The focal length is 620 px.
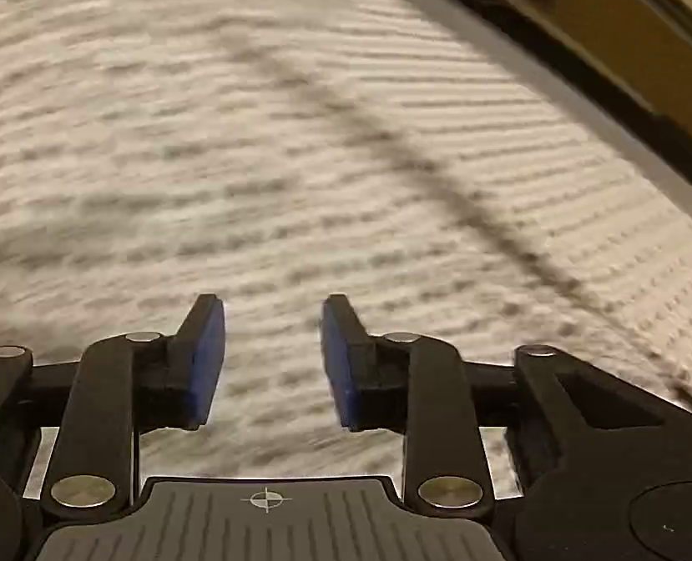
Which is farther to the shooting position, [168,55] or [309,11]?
[309,11]

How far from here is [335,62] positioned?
0.334 m

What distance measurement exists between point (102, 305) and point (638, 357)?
24.8 cm

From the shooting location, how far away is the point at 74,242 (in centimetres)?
23.1

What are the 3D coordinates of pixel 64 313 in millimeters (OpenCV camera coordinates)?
(-103, 15, 216)

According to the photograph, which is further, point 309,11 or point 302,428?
point 309,11

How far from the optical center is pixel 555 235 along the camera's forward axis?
1.032 ft

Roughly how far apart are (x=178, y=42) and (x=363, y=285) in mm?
166

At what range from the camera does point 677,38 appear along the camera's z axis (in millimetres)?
1393

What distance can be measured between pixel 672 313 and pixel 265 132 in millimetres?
240

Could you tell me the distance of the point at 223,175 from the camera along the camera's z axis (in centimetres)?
27.0

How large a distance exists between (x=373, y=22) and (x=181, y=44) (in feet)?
0.421

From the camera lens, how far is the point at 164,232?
9.66 inches

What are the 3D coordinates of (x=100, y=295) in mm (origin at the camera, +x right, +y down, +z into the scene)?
(-92, 8, 224)

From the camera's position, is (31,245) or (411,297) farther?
(411,297)

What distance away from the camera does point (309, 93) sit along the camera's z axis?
314 mm

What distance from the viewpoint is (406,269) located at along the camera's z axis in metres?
0.273

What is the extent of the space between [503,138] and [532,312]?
0.113 meters

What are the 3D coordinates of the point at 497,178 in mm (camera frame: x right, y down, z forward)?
(82, -52, 324)

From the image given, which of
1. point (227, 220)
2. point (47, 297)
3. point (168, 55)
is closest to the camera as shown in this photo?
point (47, 297)

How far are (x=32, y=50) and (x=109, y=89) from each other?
0.169 ft

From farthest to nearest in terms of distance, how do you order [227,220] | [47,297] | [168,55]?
1. [168,55]
2. [227,220]
3. [47,297]

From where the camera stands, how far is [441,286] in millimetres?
274
